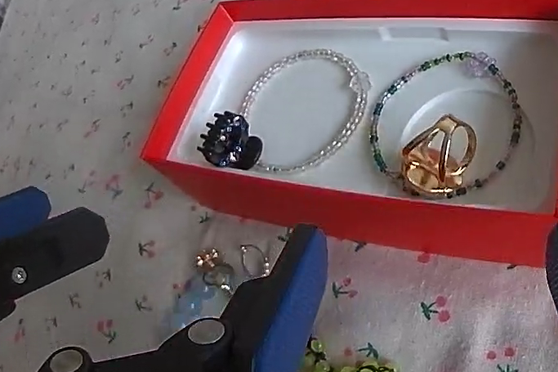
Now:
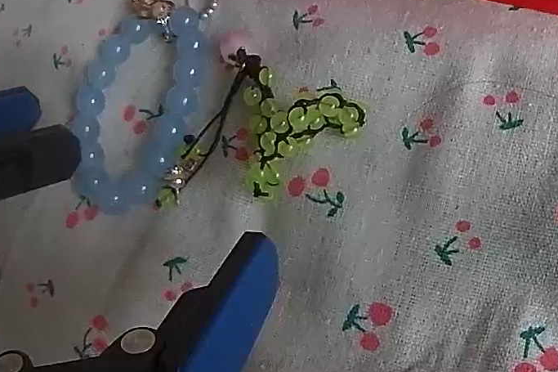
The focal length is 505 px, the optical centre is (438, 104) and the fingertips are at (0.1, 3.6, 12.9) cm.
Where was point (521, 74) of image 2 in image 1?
[516, 332]
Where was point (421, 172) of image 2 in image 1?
out of view
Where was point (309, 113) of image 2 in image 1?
[354, 370]
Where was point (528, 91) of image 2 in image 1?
[521, 347]
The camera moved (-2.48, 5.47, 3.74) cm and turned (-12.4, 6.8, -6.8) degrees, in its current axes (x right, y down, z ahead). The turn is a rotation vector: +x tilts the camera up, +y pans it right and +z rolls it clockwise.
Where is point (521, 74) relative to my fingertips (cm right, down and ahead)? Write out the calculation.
In image 1: (516, 332)
Lens distortion: too large to triangulate
Estimated depth ≈ 14.8 cm
Right of the camera = (x − centre x) × depth / focal length = (521 − 438) × 14.8 / 505 = 2.4 cm
Down from the camera = (y − centre y) × depth / focal length = (74 − 104) × 14.8 / 505 = -0.9 cm
Offset = (right, down, depth) − fingertips = (2.4, -0.9, 14.8) − (0.1, 3.6, 12.9) = (2.3, -4.5, 1.9) cm
Would closing now pinch that exact spot? no
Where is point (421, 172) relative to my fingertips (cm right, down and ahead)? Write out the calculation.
In image 1: out of view, so can't triangulate
Estimated depth ≈ 13.9 cm
Right of the camera = (x − centre x) × depth / focal length = (421 − 438) × 13.9 / 505 = -0.5 cm
Down from the camera = (y − centre y) × depth / focal length = (172 − 104) × 13.9 / 505 = 1.9 cm
Offset = (right, down, depth) − fingertips = (-0.5, 1.9, 13.9) − (0.1, 3.6, 12.9) = (-0.6, -1.7, 1.0) cm
Would closing now pinch that exact spot? maybe
